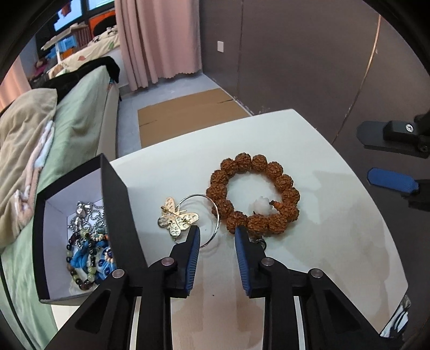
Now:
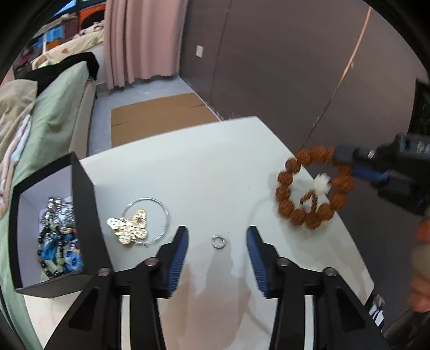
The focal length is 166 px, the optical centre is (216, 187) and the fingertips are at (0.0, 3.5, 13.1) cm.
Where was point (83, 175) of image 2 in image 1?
[115, 177]
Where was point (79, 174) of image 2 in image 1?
[109, 176]
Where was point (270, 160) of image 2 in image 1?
[311, 153]
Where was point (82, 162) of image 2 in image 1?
[112, 164]
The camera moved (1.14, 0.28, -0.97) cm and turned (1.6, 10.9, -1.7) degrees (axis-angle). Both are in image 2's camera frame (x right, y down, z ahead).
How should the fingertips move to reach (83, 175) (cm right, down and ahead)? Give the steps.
Same point in image 1: (115, 177)
Lens distortion: too large to triangulate
Estimated depth ≈ 12.4 cm
Right of the camera ≈ -13.0 cm
Down from the camera ≈ -1.1 cm
From the fingertips = (right, down, depth) - fingertips = (-13.0, -1.1, 12.4) - (0.0, 3.5, 13.1) = (-13.0, -4.6, -0.7) cm
Would the fingertips close on that exact spot? no
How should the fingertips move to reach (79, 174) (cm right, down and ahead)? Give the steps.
Same point in image 1: (109, 176)
Lens distortion: too large to triangulate
Estimated depth ≈ 11.1 cm
Right of the camera ≈ -12.4 cm
Down from the camera ≈ -1.2 cm
From the fingertips = (right, down, depth) - fingertips = (-12.4, -1.2, 11.1) - (0.0, 3.5, 13.1) = (-12.4, -4.7, -2.0) cm
Would the fingertips close on that exact spot? no
